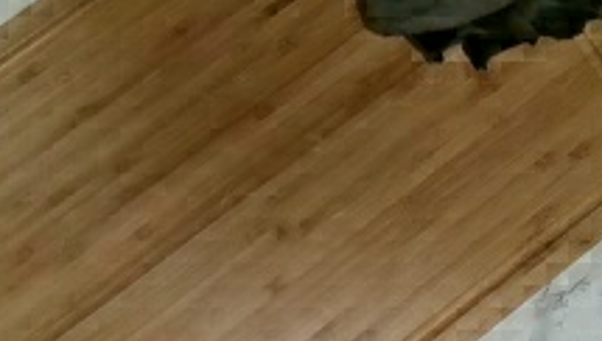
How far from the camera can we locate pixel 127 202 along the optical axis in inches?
18.37

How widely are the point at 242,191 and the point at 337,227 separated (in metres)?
0.06

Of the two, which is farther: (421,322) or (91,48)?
(91,48)

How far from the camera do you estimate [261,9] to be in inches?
19.25

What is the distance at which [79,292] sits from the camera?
0.46m

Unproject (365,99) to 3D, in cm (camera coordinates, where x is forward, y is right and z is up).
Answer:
(47.8, 3.5, 3.9)

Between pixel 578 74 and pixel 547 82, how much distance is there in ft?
0.06

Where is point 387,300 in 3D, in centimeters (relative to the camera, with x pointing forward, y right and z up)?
(45.6, 4.6, -6.9)

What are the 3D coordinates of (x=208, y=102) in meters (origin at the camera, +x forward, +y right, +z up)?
(0.478, -0.051, 0.038)

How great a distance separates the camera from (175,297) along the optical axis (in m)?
0.46

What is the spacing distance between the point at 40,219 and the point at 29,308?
0.05 meters

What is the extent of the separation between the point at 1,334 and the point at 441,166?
0.825ft

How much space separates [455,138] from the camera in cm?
47.3

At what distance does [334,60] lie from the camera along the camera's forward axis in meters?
0.48

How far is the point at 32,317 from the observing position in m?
0.46

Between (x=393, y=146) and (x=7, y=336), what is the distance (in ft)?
0.75

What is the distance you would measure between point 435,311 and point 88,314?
184 millimetres

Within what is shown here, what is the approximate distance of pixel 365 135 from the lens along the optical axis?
0.47 meters

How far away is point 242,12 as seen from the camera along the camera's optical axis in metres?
0.49
